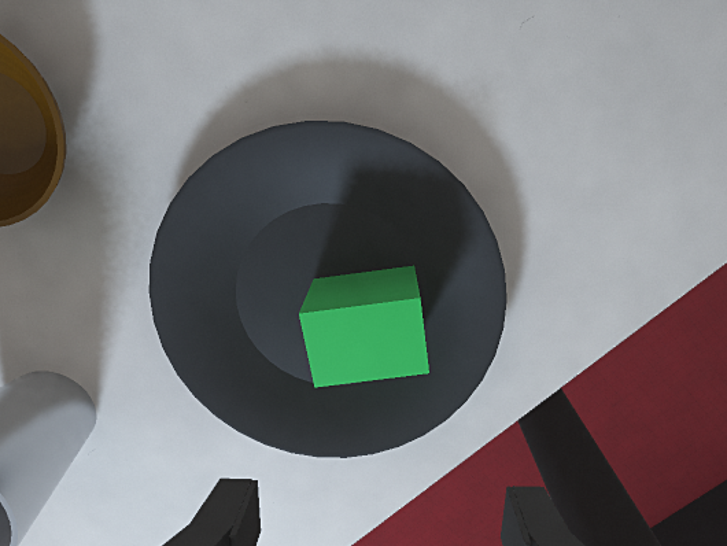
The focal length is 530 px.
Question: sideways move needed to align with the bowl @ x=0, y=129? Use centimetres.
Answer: Left: 20.3 centimetres.

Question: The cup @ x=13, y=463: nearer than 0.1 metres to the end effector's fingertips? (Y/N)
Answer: N.

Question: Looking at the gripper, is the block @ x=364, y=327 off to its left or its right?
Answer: Left.

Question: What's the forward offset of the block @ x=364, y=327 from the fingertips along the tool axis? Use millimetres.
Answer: 113 millimetres.

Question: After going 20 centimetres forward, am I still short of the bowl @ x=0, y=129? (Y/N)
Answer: N.

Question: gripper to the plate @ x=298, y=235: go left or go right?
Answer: Left.

